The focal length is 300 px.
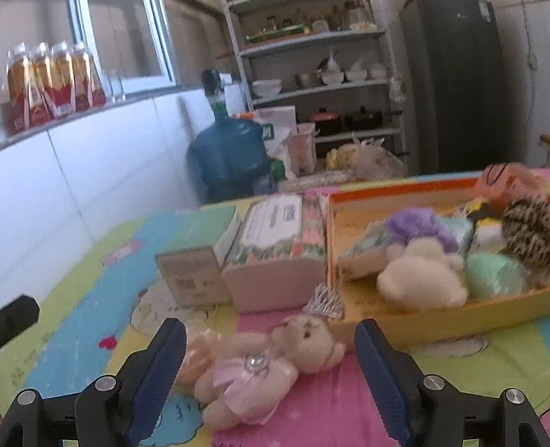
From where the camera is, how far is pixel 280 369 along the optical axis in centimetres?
17.1

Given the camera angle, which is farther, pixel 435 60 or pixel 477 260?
pixel 435 60

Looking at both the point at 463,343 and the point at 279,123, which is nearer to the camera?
the point at 463,343

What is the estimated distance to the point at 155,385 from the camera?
0.075 metres

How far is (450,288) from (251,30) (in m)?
2.329

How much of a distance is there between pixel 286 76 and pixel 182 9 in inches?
34.15

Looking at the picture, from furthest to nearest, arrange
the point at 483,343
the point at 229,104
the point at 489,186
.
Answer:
the point at 229,104, the point at 489,186, the point at 483,343

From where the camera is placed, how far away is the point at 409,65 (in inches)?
70.98

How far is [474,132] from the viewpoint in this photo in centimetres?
153.1

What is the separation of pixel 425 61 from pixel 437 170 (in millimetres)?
717

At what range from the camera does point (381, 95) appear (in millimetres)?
1962

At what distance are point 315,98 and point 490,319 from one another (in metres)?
2.137

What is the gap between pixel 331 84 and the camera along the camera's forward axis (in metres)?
1.772

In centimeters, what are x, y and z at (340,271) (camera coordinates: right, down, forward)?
(6.2, 4.5, 27.3)

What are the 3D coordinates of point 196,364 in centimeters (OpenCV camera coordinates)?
(-5.6, 10.0, 19.0)

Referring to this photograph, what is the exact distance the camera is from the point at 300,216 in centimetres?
28.3

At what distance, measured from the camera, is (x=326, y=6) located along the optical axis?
176.8cm

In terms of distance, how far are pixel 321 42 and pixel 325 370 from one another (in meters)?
2.104

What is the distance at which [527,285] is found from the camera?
0.168m

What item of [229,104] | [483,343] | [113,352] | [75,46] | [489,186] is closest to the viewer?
[483,343]

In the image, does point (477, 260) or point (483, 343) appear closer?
point (483, 343)

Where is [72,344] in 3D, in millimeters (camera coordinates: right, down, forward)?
(-236, 136, 265)

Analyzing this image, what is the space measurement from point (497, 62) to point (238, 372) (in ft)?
6.925
